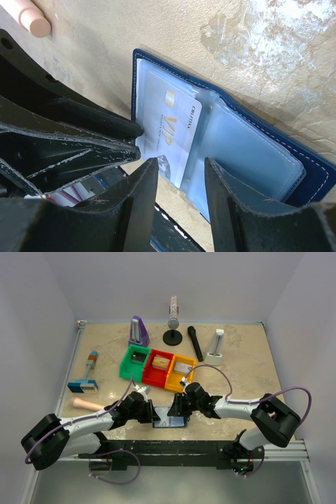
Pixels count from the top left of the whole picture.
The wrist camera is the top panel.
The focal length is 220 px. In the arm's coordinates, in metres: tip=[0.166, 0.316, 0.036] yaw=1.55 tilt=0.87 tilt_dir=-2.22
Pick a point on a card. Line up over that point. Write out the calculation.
Card: at (175, 130)
Going straight down, the gripper lands at: (193, 155)
Error right in the picture ~ -0.017 m
Error up in the picture ~ 0.016 m
Picture right, in the arm's axes = (cos(yaw), sin(yaw)) = (cos(1.55), sin(1.55)) = (0.021, 1.000)
Picture up, in the arm's axes = (-sin(yaw), cos(yaw)) = (-1.000, 0.021)
Move = error right * picture right + error up * picture up = -0.017 * (0.021, 1.000) + 0.016 * (-1.000, 0.021) = (-0.016, -0.017) m
Target = tip + move = (0.166, 0.316) + (-0.016, -0.017) = (0.150, 0.299) m
Distance to move = sqrt((-0.016)**2 + (-0.017)**2) = 0.023 m
Lined up before the move (within 0.02 m)? 0.023 >= 0.02, so no
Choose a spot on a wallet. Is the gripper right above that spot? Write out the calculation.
Wallet: at (316, 172)
Going straight down, the gripper lands at: (193, 155)
Error right in the picture ~ 0.076 m
Error up in the picture ~ 0.016 m, after correcting for the viewing angle (in raw pixels, the point is below the landing spot)
Picture right, in the arm's axes = (cos(yaw), sin(yaw)) = (cos(1.55), sin(1.55)) = (0.021, 1.000)
Picture up, in the arm's axes = (-sin(yaw), cos(yaw)) = (-1.000, 0.021)
Move = error right * picture right + error up * picture up = 0.076 * (0.021, 1.000) + 0.016 * (-1.000, 0.021) = (-0.014, 0.076) m
Target = tip + move = (0.166, 0.316) + (-0.014, 0.076) = (0.152, 0.392) m
Distance to move = sqrt((-0.014)**2 + 0.076**2) = 0.077 m
Lined up (within 0.02 m)? 0.077 >= 0.02, so no
